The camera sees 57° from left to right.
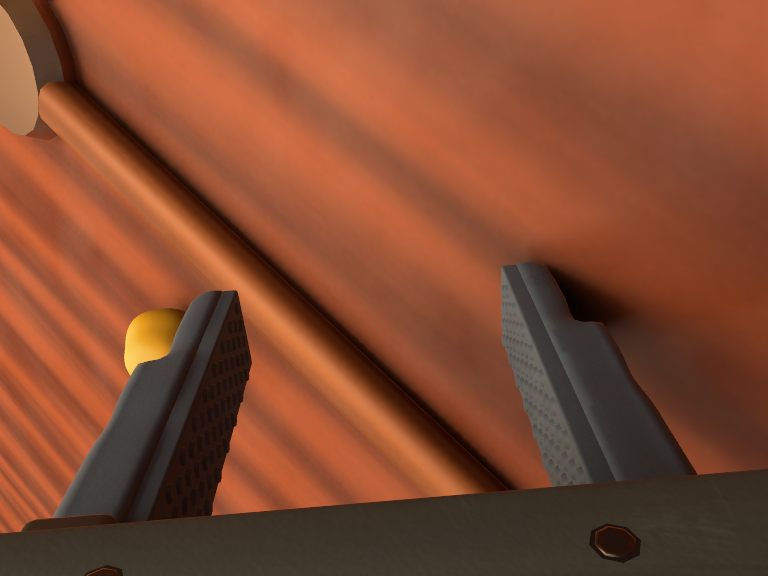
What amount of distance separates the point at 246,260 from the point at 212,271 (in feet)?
0.040

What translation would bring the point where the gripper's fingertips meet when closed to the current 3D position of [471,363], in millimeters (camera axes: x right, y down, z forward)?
(26, 14, 22)

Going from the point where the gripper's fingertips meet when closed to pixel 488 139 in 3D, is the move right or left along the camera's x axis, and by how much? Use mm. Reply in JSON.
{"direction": "right", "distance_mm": 25}

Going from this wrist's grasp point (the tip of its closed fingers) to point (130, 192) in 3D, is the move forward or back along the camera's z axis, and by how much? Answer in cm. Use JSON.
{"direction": "forward", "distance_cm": 6.7}

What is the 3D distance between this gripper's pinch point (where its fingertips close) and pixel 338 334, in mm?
47

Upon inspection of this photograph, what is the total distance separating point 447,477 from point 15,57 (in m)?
0.201

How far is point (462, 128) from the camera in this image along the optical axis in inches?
6.22

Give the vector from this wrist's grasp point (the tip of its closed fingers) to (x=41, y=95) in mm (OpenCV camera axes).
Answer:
(-115, -72, 79)

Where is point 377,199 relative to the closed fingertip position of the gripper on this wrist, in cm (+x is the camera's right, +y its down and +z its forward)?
(0.1, -2.9, 1.9)

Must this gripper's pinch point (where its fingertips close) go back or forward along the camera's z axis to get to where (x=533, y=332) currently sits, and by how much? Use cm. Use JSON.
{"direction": "back", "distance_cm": 3.3}

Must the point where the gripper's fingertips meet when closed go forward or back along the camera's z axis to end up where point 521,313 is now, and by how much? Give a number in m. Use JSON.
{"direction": "back", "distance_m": 0.026}

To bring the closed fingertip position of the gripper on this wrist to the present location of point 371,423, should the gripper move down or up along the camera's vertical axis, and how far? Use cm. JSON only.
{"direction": "down", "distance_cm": 3.2}

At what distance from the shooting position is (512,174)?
6.09 inches

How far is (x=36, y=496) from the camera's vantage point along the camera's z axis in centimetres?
51.1

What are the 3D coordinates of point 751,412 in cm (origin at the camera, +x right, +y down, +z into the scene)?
(7.4, 2.5, 14.2)

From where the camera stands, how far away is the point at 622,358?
0.393 feet

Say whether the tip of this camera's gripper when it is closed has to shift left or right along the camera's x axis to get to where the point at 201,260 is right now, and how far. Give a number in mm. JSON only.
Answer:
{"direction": "left", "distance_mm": 54}

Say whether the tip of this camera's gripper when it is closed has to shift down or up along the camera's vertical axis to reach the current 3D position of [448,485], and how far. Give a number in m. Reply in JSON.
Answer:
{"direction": "down", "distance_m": 0.047}

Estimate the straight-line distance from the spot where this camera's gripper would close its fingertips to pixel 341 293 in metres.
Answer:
0.045
